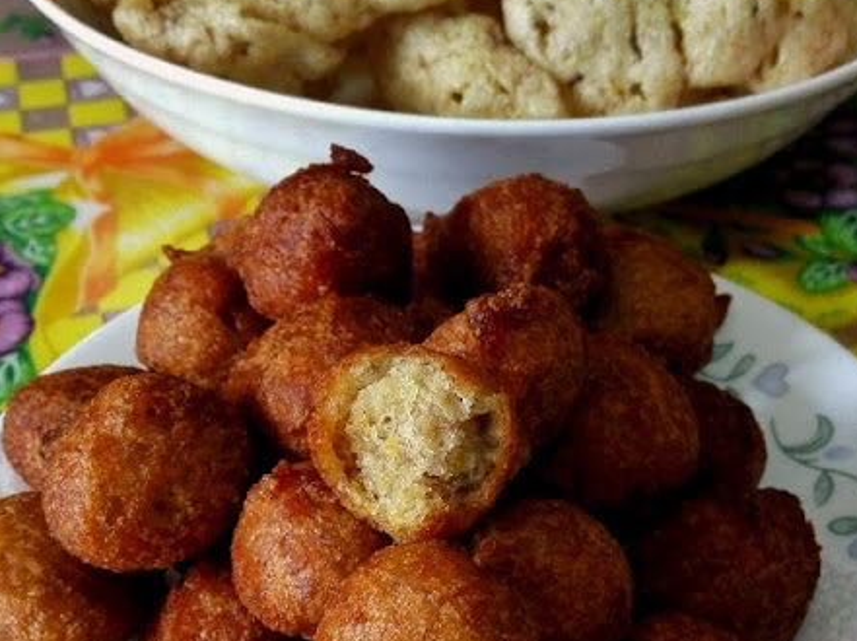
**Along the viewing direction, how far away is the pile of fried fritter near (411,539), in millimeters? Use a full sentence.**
The pile of fried fritter near (411,539) appears at a camera distance of 346 mm.

